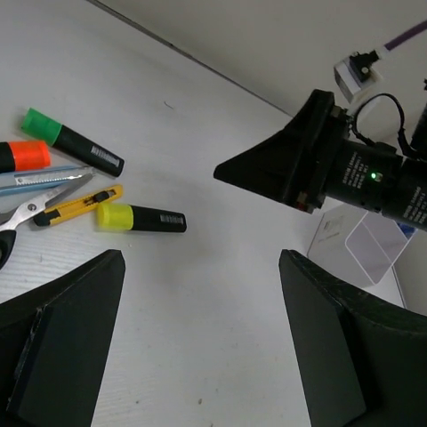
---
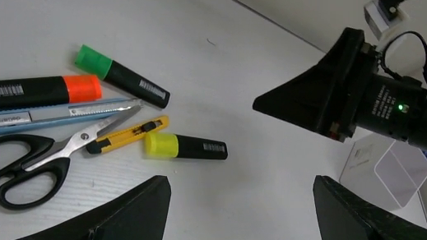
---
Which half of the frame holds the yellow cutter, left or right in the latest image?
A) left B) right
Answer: A)
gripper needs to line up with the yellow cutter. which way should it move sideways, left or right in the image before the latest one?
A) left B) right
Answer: A)
